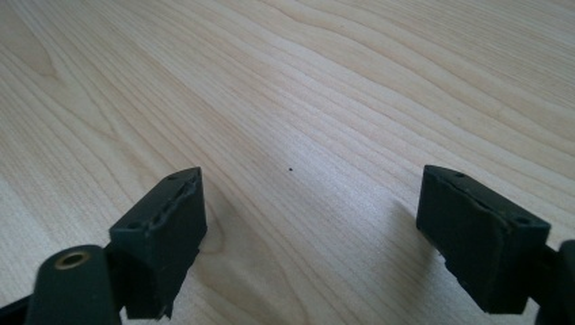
How far off is the surface at (76, 106) from whoever took this picture?
Options: 12.8cm | 48.9cm | 20.0cm | 31.3cm
12.8cm
depth of the surface at (469, 15)
Options: 9.2cm | 16.0cm | 27.7cm
16.0cm
Find the distance between the surface at (437, 222) and the camera.
Options: 3.8cm | 8.0cm
8.0cm
Are the camera and the surface at (41, 153) separated by more than 30cm?
Options: Yes | No
No
Guess how far the surface at (492, 103) is from the lens.
Options: 8.1cm | 13.1cm
13.1cm
